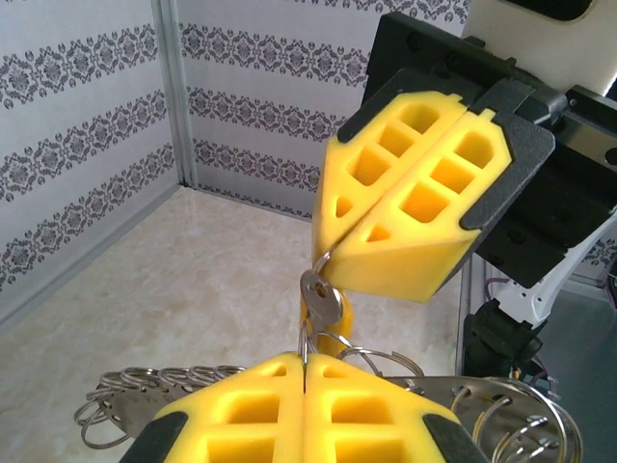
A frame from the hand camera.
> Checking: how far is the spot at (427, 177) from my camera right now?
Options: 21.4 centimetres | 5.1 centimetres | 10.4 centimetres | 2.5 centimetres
10.4 centimetres
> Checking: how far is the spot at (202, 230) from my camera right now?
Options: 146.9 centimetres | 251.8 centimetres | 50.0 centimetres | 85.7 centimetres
85.7 centimetres
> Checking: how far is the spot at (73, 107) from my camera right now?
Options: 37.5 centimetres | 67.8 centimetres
67.8 centimetres
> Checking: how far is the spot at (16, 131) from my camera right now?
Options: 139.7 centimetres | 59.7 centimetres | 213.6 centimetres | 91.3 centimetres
59.7 centimetres
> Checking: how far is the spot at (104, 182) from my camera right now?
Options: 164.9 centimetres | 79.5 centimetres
79.5 centimetres
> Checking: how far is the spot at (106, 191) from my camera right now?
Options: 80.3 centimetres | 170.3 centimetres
80.3 centimetres
